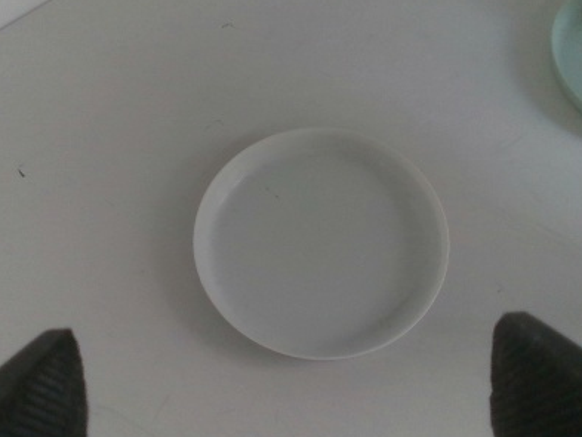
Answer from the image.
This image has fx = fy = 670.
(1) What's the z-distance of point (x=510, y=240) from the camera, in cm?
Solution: 51.8 centimetres.
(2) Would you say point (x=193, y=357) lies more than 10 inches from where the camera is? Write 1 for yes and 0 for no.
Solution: 1
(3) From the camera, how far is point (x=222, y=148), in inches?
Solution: That's 22.4 inches.
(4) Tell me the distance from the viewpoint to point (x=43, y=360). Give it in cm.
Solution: I'd estimate 10.3 centimetres.
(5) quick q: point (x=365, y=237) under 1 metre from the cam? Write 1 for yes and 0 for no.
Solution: 1
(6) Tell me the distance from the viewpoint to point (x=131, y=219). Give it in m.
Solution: About 0.533 metres.
